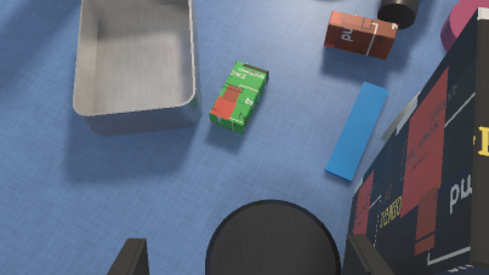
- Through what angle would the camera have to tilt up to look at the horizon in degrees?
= 65
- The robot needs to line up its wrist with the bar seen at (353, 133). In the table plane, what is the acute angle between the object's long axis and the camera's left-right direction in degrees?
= 64
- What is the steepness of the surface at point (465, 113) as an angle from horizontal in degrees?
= 90
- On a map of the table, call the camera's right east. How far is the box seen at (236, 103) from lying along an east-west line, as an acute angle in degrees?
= 67
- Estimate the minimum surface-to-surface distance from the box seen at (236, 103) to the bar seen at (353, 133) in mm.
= 69
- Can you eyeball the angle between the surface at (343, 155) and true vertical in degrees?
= 90
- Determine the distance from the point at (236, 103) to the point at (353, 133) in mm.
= 94
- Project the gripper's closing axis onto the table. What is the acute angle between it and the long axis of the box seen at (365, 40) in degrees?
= 20
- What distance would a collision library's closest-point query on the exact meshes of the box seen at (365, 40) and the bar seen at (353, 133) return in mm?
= 28
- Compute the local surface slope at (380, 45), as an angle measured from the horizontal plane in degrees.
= 90
